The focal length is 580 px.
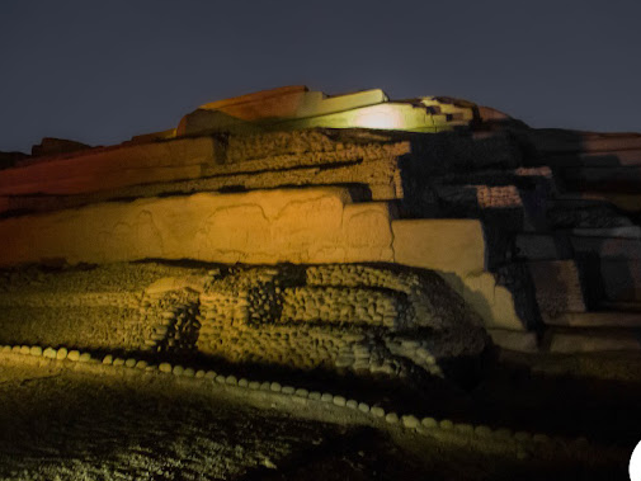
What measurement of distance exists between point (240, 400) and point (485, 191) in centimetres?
583

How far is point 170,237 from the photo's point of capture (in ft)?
34.2

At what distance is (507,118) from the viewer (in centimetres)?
1610

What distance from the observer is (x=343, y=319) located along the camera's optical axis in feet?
24.5

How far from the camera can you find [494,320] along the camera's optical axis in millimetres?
7753

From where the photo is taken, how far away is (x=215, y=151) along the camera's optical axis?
1208 centimetres

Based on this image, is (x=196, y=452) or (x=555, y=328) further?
(x=555, y=328)

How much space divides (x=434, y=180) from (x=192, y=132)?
781 centimetres

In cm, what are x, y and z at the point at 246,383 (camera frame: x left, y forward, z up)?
(81, 649, -159)

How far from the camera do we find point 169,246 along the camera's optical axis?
1045 centimetres

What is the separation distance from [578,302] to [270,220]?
478 cm

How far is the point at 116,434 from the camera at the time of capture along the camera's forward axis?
552cm

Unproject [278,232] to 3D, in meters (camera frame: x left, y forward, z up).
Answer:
(0.66, 9.28, 0.12)

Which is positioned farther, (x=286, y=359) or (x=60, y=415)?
(x=286, y=359)

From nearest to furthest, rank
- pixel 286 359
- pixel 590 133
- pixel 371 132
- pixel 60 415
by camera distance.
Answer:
pixel 60 415 < pixel 286 359 < pixel 371 132 < pixel 590 133

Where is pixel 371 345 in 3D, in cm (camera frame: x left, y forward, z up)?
(-60, 681, -123)

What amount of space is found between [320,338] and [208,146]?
6247 mm

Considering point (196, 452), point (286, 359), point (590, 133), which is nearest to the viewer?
point (196, 452)

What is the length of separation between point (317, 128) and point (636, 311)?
6.56m

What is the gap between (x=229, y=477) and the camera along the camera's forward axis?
4562 mm

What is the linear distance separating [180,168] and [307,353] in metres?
6.65

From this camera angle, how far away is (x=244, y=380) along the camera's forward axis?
6535mm

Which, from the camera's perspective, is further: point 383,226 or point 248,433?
point 383,226
